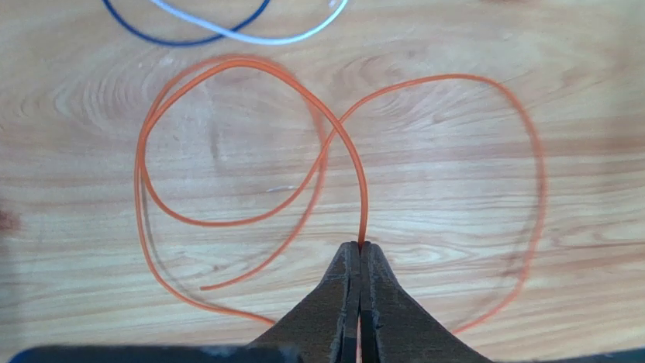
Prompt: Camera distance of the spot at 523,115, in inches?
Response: 9.7 inches

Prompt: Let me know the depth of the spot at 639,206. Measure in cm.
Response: 26.0 centimeters

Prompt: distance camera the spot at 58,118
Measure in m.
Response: 0.238 meters

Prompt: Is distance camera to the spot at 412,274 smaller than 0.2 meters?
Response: No

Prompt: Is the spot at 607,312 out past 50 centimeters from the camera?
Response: No

